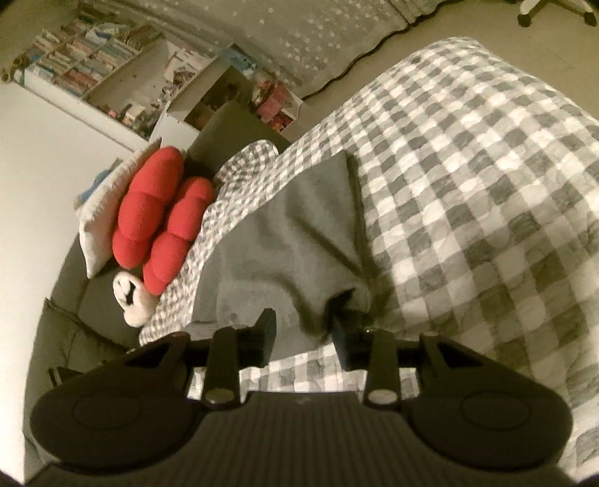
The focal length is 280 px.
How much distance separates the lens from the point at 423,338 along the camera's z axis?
8.1 cm

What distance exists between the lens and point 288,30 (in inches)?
53.22

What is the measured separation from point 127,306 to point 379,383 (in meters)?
0.899

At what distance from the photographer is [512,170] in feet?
0.440

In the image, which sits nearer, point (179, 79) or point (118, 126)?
point (118, 126)

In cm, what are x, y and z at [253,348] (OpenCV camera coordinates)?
(-1.7, 3.5, 9.3)

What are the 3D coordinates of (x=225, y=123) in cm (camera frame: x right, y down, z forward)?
(-20.9, -34.2, 69.0)

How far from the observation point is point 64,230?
93.6 centimetres

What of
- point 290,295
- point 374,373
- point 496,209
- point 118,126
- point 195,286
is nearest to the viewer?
point 374,373

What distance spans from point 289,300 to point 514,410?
0.152 m

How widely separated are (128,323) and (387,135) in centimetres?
84.9

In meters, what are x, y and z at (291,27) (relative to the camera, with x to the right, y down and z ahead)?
(-0.062, -1.375, 1.333)

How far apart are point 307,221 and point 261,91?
73.76 inches

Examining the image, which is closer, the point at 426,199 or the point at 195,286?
the point at 426,199

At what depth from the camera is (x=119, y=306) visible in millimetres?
774

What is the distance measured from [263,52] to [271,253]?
1.845 m

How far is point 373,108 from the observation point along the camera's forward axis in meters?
0.296

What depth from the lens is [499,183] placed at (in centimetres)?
13.9

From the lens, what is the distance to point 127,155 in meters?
1.250

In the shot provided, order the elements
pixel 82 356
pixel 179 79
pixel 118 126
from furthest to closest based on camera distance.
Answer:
pixel 179 79 > pixel 118 126 > pixel 82 356

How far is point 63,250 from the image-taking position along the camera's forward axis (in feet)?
2.995

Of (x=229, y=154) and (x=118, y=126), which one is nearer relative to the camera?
(x=229, y=154)

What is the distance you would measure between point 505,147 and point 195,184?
71.0 centimetres
